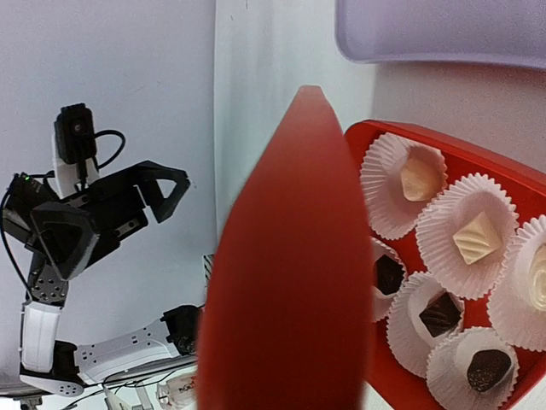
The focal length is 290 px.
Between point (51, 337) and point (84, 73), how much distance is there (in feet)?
1.530

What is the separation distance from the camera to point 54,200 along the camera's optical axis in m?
0.274

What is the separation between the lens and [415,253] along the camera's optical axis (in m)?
0.205

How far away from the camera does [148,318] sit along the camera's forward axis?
67.9 cm

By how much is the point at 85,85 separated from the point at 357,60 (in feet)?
1.628

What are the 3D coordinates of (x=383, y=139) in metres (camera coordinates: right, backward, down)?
(0.081, -0.190, -0.046)

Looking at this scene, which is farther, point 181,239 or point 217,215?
point 181,239

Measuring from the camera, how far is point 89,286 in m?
0.567

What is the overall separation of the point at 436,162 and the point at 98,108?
0.560m

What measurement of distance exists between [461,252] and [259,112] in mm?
310

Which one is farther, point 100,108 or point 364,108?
point 100,108

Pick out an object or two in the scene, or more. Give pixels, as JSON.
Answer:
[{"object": "lid", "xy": [290, 282]}]

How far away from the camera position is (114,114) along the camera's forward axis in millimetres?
503

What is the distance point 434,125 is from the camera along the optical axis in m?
0.179

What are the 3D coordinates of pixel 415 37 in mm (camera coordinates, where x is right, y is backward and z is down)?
(108, -172, -123)

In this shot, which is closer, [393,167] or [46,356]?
[393,167]

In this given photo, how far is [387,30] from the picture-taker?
0.190m

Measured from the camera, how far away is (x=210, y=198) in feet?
2.171
